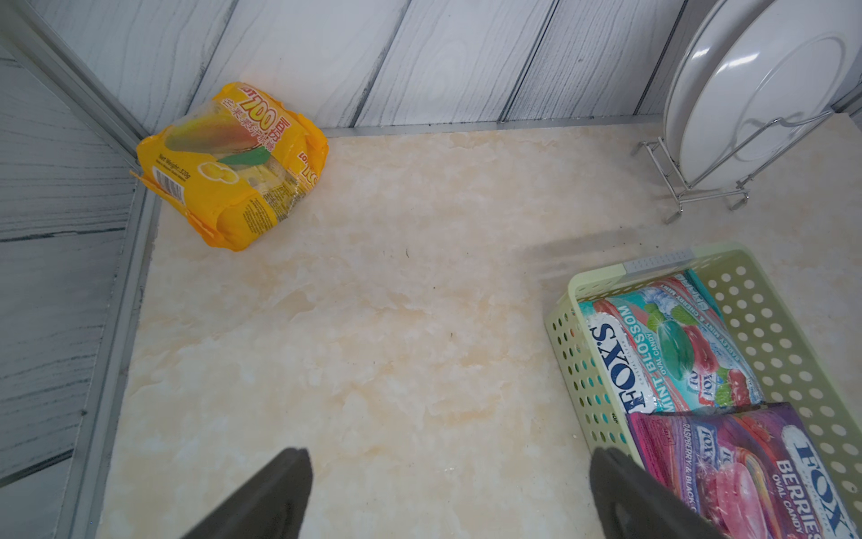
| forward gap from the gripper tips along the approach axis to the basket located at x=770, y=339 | 17.9 cm |
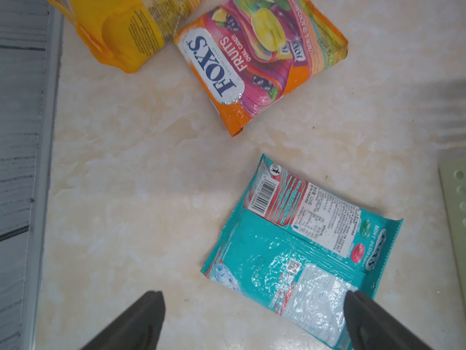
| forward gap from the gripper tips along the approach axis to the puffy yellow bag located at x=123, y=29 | 17.5 cm |
